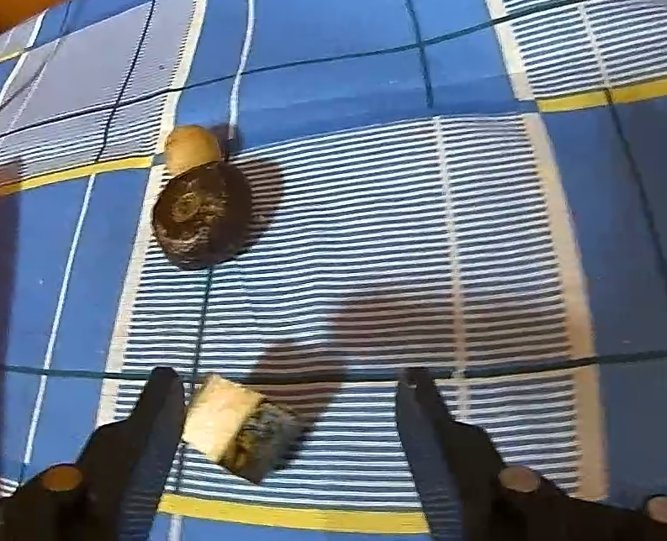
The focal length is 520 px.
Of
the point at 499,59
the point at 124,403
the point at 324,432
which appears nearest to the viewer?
the point at 324,432

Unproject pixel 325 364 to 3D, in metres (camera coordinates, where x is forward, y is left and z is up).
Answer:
(0.172, 0.003, -0.031)

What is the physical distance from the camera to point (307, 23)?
0.829 feet

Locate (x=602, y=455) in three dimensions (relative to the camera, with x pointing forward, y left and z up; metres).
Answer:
(0.134, -0.082, -0.056)

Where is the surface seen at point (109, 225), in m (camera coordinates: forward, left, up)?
(0.227, 0.105, 0.020)

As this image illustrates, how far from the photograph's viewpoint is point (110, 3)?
328 millimetres

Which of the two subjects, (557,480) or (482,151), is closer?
(557,480)

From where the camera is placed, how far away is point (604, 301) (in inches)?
6.13

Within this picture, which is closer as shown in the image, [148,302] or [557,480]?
[557,480]

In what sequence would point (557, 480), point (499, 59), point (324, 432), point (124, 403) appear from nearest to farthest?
point (557, 480)
point (324, 432)
point (124, 403)
point (499, 59)

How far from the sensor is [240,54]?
0.258 meters

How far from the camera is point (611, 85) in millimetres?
187

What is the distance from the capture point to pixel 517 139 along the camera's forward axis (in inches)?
7.54

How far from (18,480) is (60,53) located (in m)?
0.299

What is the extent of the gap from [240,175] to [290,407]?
3.62 inches

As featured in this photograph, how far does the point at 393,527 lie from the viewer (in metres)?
0.142

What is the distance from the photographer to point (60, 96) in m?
0.292

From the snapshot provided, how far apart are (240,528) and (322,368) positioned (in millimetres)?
61

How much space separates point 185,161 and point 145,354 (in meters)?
0.082

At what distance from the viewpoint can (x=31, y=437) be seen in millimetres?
185

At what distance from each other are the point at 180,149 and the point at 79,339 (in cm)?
9.4

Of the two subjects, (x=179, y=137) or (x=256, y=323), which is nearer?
(x=256, y=323)

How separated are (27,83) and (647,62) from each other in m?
0.389
